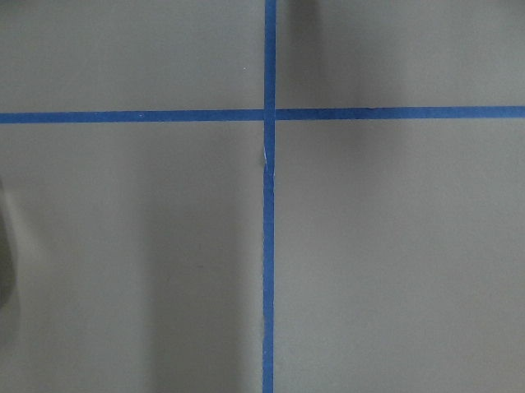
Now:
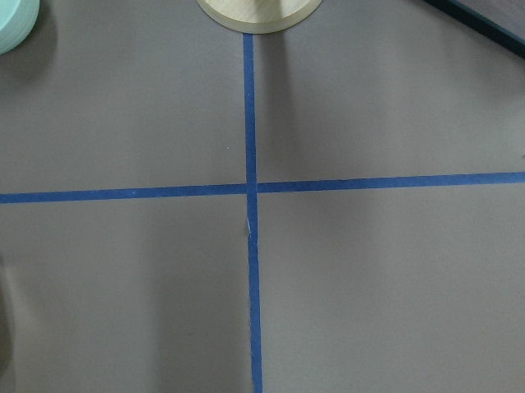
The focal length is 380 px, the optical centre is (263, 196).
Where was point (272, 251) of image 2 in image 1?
[290, 183]
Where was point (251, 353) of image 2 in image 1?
[263, 288]
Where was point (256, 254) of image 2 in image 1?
[272, 186]
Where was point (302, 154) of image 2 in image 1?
[327, 78]
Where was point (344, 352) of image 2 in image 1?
[360, 290]
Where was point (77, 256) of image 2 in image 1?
[81, 182]
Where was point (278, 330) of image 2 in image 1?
[292, 266]
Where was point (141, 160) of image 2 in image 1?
[149, 80]
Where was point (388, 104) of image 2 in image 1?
[427, 24]
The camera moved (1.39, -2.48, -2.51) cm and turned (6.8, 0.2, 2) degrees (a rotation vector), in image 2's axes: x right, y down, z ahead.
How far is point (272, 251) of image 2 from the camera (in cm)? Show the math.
Match in image 1: (290, 183)
Lens distortion: small
Corrected for the turn = (290, 183) rotated by (-6.8, -0.2, -2) degrees = (289, 227)
Parallax in y = 227 - 251 = -24 px
Pixels from centre = 227 - 196 = 31 px
Depth = (focal length * move down - pixels from centre * move ahead) / parallax = (380 * (-2.48) - 31 * (-2.51)) / (-24) = (-942.4 - (-77.81)) / (-24) = -864.59 / (-24) = 36.0 cm
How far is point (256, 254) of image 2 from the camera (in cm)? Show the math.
Match in image 1: (272, 186)
Lens distortion: small
Corrected for the turn = (272, 186) rotated by (-6.8, -0.2, -2) degrees = (271, 231)
Parallax in y = 231 - 254 = -23 px
Pixels from centre = 231 - 196 = 35 px
Depth = (focal length * move down - pixels from centre * move ahead) / parallax = (380 * (-2.48) - 35 * (-2.51)) / (-23) = (-942.4 - (-87.85)) / (-23) = -854.55 / (-23) = 37.2 cm
